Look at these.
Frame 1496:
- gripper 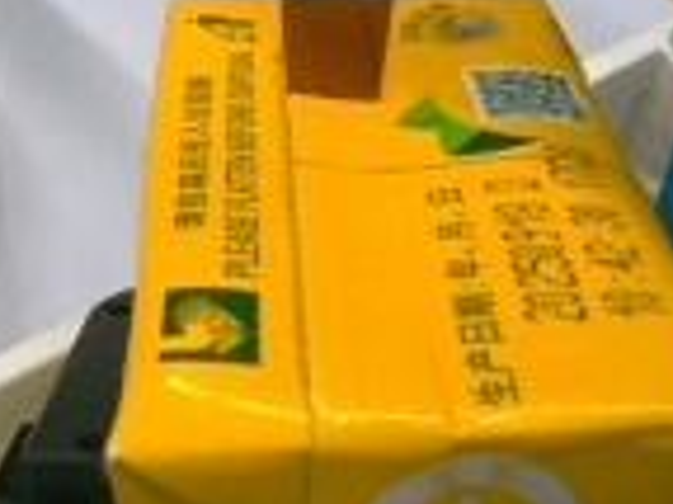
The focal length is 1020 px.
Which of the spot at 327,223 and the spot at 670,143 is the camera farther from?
the spot at 670,143
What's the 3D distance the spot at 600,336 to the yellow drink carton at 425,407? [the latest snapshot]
14 mm
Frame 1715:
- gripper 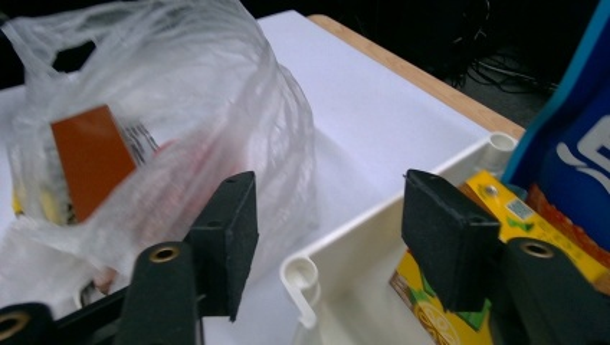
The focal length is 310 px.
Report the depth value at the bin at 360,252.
205 mm
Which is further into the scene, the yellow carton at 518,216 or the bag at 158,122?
the bag
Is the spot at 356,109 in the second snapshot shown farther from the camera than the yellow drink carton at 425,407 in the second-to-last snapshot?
yes
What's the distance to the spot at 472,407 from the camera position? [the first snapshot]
66 mm
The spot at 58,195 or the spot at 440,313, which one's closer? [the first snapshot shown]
the spot at 440,313
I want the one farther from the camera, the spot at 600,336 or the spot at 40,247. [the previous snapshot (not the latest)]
the spot at 40,247
